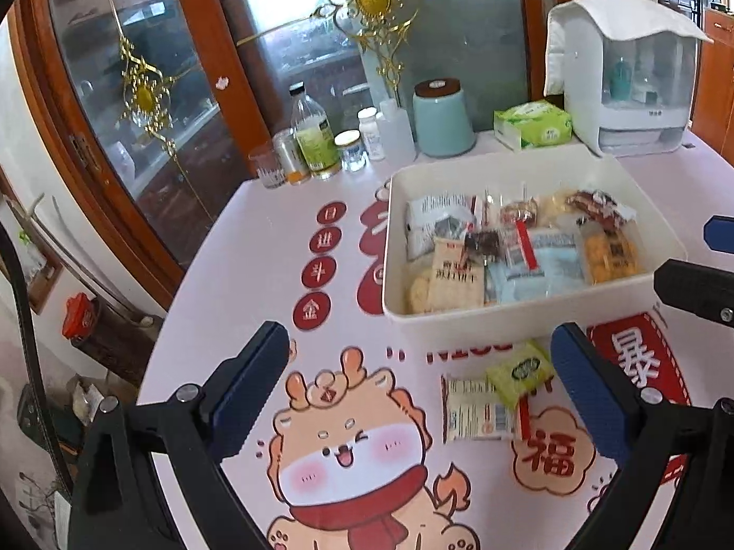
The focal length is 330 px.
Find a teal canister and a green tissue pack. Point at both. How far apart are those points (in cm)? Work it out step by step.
Teal canister: pixel (443, 124), depth ≈ 56.7 cm
Green tissue pack: pixel (537, 124), depth ≈ 54.4 cm
Difference across the image ≈ 17.3 cm
Depth difference = 56.7 - 54.4 = 2.3 cm
Straight-line distance = sqrt(difference across the image^2 + depth difference^2) = sqrt(17.3^2 + 2.3^2) = 17.5 cm
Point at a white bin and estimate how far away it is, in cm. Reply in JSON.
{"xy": [545, 171], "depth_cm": 44.4}
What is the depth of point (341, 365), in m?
0.338
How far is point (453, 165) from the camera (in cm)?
44.0
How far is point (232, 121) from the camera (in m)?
0.617
